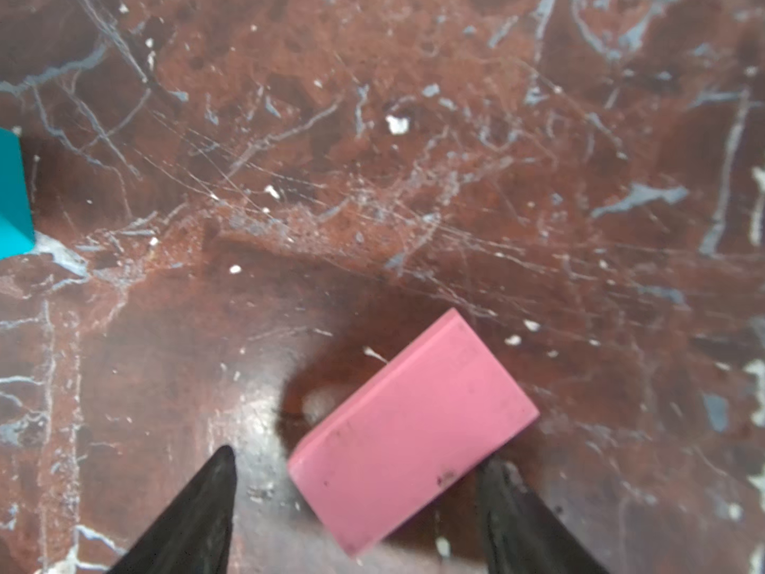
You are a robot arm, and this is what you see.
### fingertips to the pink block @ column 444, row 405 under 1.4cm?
No

